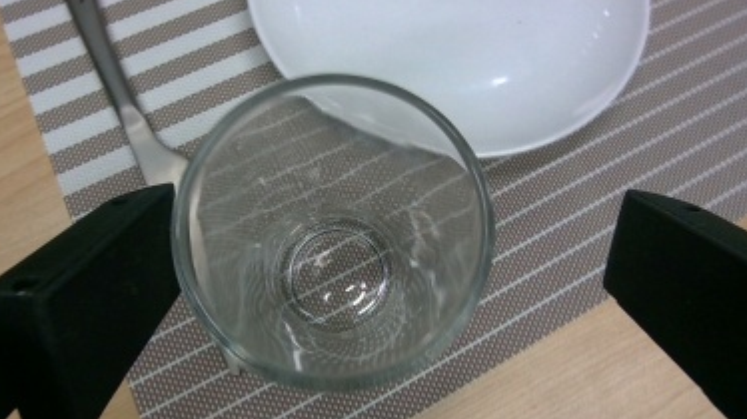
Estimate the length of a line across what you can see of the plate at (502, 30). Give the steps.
Physical span ~ 17.7 cm
Opposite edges: (268, 52), (640, 52)
Span in pixels = 640 - 268 = 372 px
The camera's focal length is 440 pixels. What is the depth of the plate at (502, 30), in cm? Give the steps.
Depth = focal length * physical span / span in pixels = 440 * 17.7 / 372 = 20.9 cm
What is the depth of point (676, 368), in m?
0.183
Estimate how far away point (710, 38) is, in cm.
22.9
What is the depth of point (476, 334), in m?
0.183
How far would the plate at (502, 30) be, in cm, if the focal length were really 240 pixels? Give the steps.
Depth = focal length * physical span / span in pixels = 240 * 17.7 / 372 = 11.4 cm
